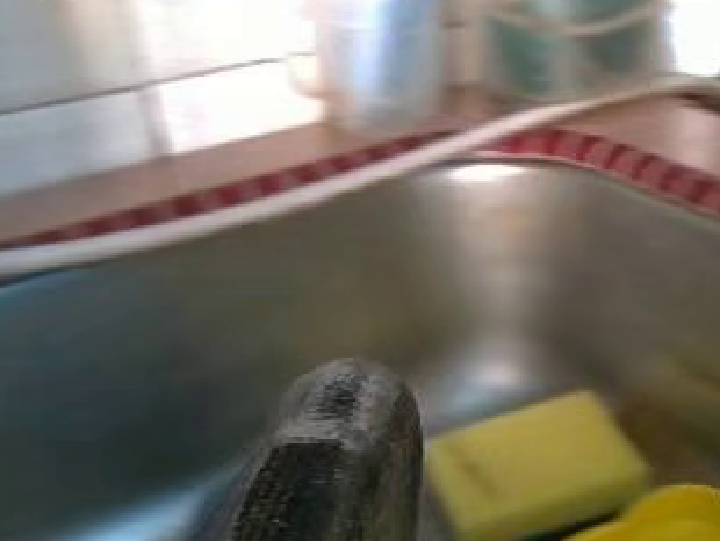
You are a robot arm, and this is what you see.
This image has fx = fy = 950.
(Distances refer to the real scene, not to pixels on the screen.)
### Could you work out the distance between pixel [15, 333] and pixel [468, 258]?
21.6 centimetres

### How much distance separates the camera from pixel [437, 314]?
50.1 centimetres

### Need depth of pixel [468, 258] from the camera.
49.2 centimetres

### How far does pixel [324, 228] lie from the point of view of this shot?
46.1 centimetres

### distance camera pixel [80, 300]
41.8 centimetres

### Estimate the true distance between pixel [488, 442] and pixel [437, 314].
7.7 centimetres

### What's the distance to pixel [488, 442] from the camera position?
46.2 centimetres

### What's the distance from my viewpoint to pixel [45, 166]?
48.7 centimetres

